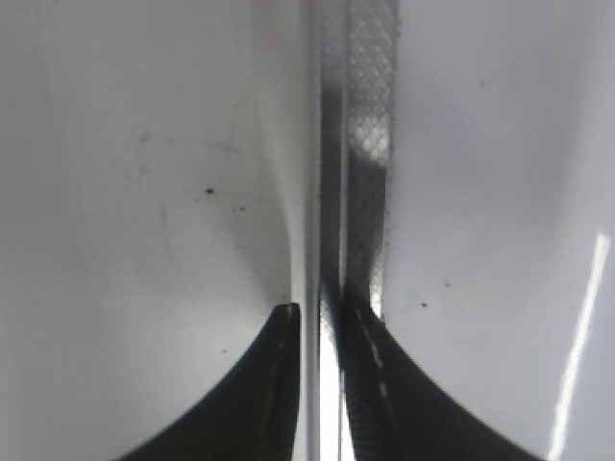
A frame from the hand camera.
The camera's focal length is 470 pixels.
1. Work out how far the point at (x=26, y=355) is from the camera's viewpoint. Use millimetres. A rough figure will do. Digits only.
120
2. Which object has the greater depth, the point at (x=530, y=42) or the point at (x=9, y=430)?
point at (x=9, y=430)
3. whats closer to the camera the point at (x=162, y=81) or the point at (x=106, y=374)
point at (x=162, y=81)
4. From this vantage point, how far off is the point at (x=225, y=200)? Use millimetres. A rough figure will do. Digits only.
108
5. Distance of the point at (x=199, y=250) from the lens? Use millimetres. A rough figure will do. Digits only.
114
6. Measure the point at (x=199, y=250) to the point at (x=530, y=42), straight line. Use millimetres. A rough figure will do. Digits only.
87
